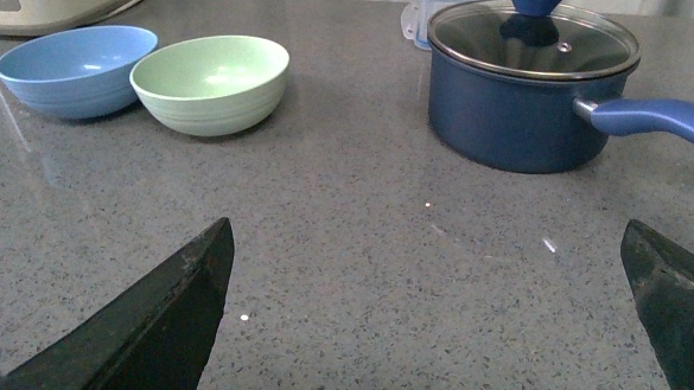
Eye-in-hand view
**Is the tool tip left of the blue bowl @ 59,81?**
No.

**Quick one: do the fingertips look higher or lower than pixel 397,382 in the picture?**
The fingertips are higher in the picture.

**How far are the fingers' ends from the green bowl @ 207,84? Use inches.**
The gap is 17 in.

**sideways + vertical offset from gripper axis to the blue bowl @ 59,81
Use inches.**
It's 11 in to the left and 4 in down.

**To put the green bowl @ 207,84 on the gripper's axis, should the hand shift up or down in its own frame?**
It's down.

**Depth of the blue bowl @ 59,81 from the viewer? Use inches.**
Looks like 15 in.

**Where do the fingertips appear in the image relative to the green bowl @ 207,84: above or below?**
In the image, the fingertips are below the green bowl @ 207,84.

